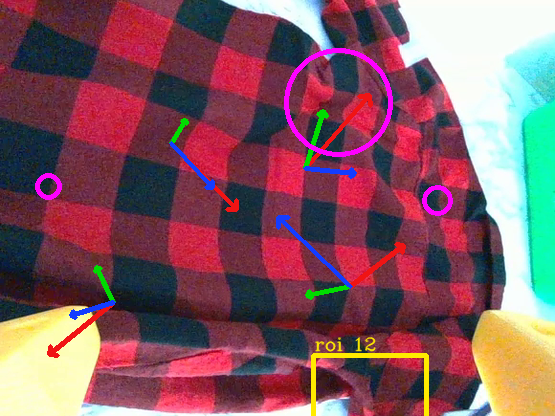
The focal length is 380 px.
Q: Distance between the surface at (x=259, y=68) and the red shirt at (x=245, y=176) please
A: Roughly 3.6 inches.
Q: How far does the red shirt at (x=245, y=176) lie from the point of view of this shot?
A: Depth: 12.3 inches.
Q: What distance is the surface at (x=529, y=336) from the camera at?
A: That's 3.0 inches.
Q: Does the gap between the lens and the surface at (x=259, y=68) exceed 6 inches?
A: yes
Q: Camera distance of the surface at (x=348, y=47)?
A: The depth is 14.8 inches.
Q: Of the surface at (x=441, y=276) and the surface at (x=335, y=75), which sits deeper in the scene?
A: My answer is the surface at (x=441, y=276).
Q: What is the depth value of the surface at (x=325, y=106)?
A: About 14.3 inches.
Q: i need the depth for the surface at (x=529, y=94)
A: About 24.9 inches from the camera.
